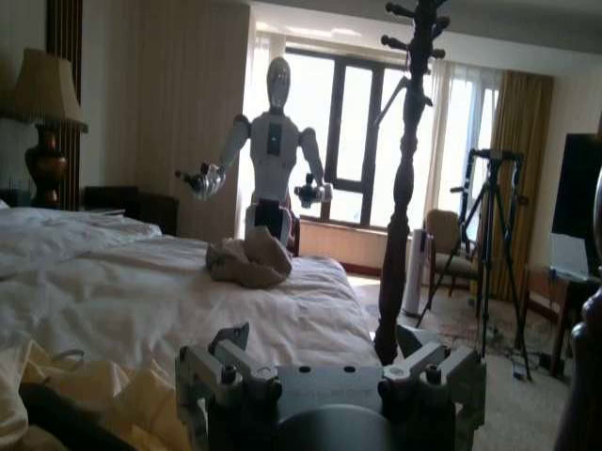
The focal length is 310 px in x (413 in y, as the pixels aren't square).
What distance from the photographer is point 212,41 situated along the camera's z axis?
3344 millimetres

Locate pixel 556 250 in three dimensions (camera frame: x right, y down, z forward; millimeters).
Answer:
(2217, 121, 2672)

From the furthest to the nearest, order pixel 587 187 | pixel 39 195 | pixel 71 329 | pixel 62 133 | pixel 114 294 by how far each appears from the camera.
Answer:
pixel 587 187, pixel 62 133, pixel 39 195, pixel 114 294, pixel 71 329

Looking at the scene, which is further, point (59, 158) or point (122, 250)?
point (59, 158)

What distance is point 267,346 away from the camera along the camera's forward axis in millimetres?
691

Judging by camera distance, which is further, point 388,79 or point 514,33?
point 388,79

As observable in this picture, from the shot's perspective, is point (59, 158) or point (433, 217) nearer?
point (59, 158)

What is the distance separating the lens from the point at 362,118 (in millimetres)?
4542

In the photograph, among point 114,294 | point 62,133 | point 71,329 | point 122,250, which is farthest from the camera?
point 62,133

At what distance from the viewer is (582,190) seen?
3.157 metres

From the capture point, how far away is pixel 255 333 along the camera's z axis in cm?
74.4

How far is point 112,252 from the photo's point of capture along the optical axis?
1.171 meters

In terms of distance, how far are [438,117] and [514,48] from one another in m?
1.042

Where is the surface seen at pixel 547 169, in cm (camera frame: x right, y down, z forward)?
(321.7, -62.1, 401.1)

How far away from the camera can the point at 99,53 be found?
2.655 m

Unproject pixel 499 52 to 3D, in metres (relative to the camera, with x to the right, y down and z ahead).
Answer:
(2.271, -1.582, 3.544)

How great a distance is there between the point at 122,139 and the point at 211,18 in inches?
53.54

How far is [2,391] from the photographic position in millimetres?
410

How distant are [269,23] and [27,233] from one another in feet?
11.035

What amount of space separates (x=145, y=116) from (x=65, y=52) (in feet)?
3.530

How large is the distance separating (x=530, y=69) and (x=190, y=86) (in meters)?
4.261

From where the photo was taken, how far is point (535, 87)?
409.3 centimetres

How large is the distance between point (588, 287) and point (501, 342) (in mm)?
757
